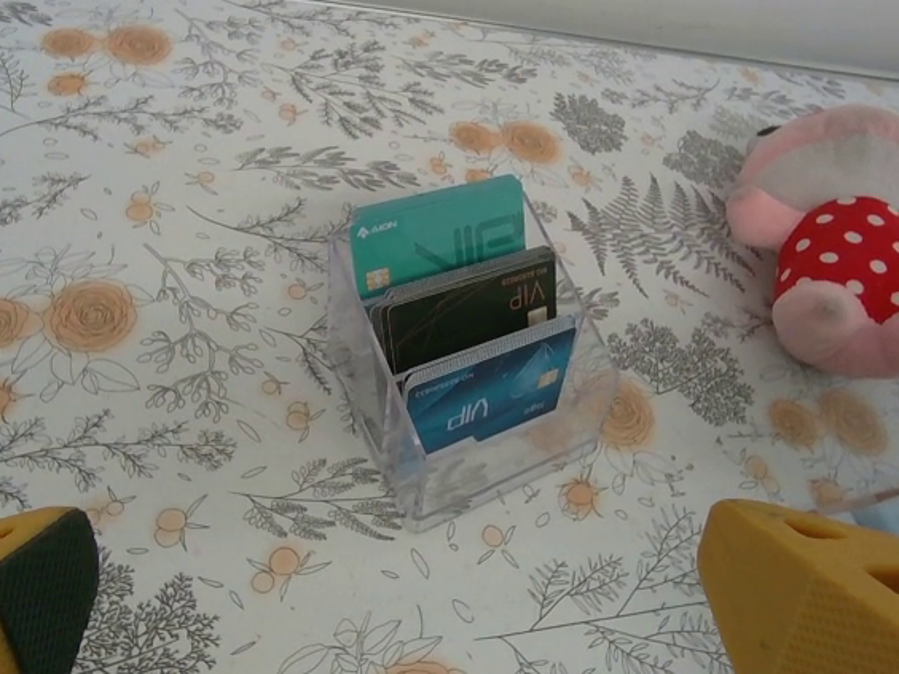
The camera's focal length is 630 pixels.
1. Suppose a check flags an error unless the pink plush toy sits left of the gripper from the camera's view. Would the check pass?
No.
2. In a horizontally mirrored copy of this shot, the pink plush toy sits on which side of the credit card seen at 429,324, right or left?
Left.
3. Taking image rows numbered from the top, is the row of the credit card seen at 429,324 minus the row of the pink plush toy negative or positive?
Positive.
